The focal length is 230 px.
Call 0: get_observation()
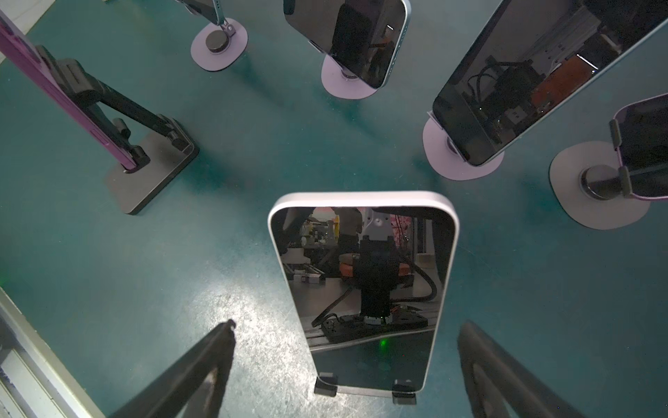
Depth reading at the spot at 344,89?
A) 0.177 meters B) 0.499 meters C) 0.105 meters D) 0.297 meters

D)

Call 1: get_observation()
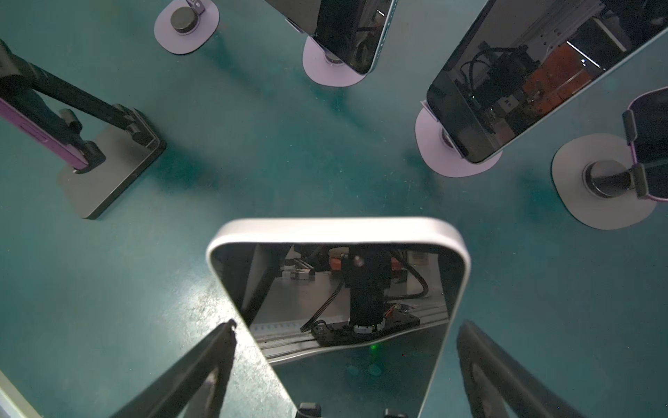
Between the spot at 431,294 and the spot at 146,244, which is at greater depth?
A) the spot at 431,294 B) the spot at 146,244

B)

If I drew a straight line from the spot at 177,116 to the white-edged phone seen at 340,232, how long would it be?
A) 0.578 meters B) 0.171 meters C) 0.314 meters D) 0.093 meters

C)

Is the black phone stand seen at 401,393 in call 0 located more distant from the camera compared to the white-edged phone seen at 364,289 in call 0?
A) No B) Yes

B)

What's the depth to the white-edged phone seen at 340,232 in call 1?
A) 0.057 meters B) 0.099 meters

A)

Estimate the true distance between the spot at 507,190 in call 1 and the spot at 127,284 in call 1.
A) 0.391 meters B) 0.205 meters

A)

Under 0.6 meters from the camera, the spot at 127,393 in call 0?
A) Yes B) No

A)

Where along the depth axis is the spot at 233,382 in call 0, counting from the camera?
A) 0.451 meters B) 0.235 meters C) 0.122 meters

B)

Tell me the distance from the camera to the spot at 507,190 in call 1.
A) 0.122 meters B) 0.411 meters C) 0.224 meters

C)

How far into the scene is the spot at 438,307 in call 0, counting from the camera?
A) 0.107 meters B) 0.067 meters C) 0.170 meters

A)

